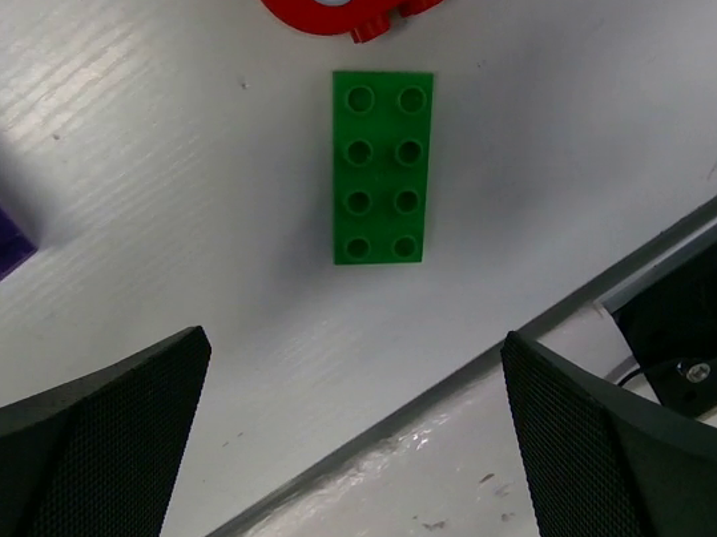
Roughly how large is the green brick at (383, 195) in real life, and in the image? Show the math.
Real span ≈ 6.3 cm
Edges: (383, 71), (383, 263)
Apparent span = 263 - 71 = 192 px
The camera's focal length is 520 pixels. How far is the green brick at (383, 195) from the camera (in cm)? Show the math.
Depth = focal length × real span / apparent span = 520 × 6.3 / 192 = 17.1 cm
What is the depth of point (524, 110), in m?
0.18
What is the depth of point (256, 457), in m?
0.22
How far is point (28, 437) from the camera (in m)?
0.07
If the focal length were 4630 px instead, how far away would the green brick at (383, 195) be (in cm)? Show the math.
Depth = focal length × real span / apparent span = 4630 × 6.3 / 192 = 151.9 cm
